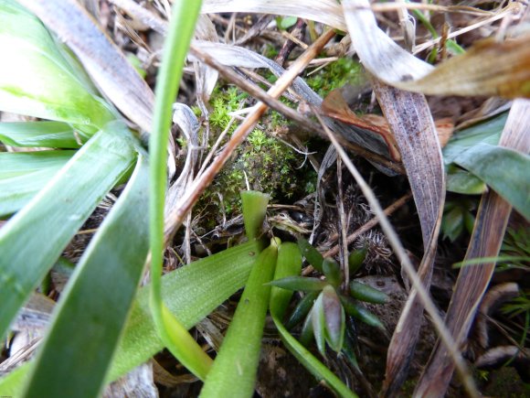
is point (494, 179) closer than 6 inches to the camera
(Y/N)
Y
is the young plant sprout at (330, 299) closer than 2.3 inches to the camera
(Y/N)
N
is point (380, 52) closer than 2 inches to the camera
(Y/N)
N
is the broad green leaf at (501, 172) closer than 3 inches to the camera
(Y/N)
N
